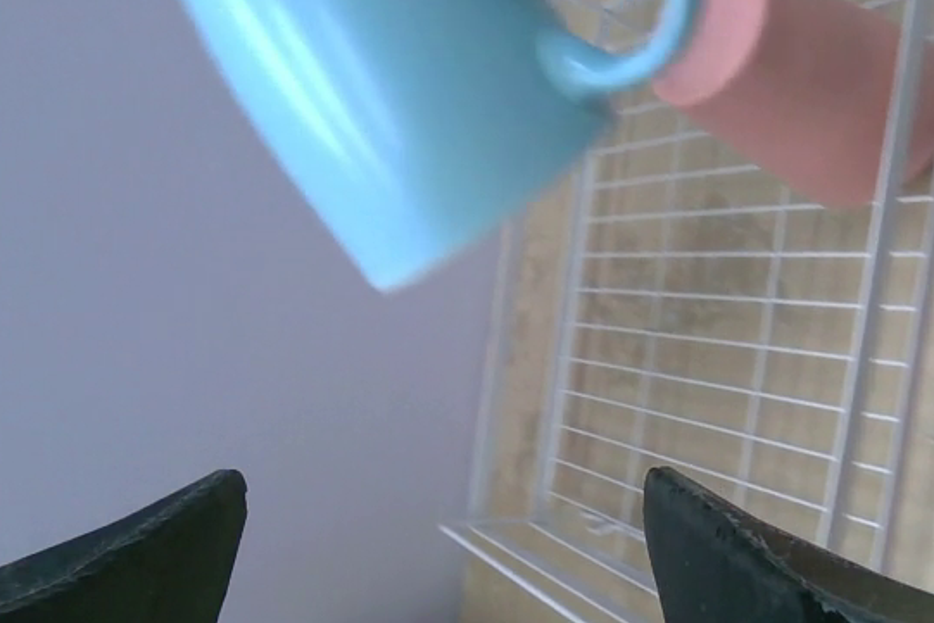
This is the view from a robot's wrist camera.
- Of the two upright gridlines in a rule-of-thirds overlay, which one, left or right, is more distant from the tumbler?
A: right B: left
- B
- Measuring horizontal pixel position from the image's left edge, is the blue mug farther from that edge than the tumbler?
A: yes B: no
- B
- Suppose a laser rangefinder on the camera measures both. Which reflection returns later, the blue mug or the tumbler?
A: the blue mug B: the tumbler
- B
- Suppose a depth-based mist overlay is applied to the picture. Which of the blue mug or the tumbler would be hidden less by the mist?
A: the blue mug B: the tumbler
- A
